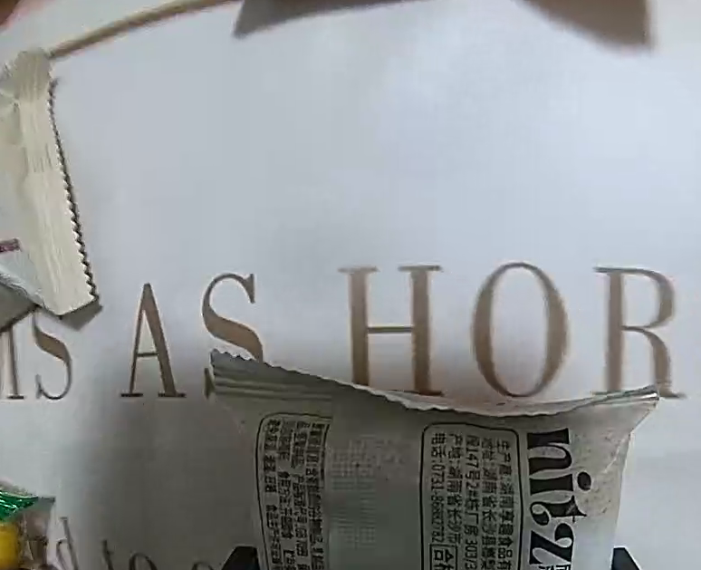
Q: Report the depth value at the surface at (316, 211). (Unit: centimetres) Return JSON.
A: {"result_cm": 13.2}
Q: Where along the depth axis is the surface at (275, 353), counting from the camera? (Unit: centimetres) Return JSON.
A: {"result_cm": 13.2}
Q: What depth would a depth sensor at the camera report for the surface at (159, 182)? (Unit: centimetres) Return JSON.
A: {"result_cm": 14.1}
Q: What's the range from the camera to the surface at (211, 495)? (Unit: centimetres) Return JSON.
A: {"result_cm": 13.4}
